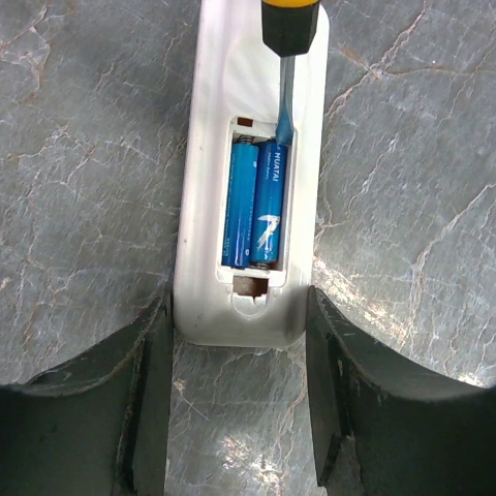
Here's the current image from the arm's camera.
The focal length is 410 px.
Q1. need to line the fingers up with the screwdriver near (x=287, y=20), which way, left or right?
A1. right

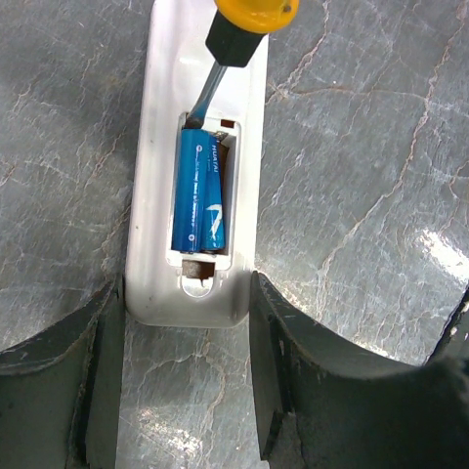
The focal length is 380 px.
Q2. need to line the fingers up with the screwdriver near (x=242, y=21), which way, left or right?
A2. right

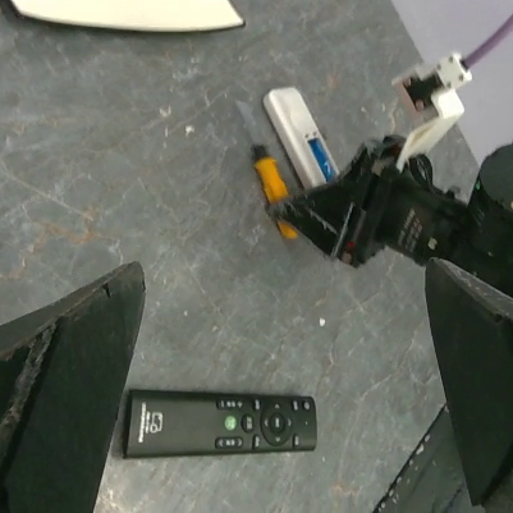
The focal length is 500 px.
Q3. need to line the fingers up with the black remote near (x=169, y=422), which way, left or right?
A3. left

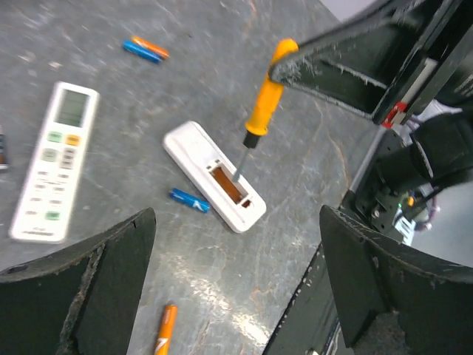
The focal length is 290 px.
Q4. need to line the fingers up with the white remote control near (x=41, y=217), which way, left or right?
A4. left

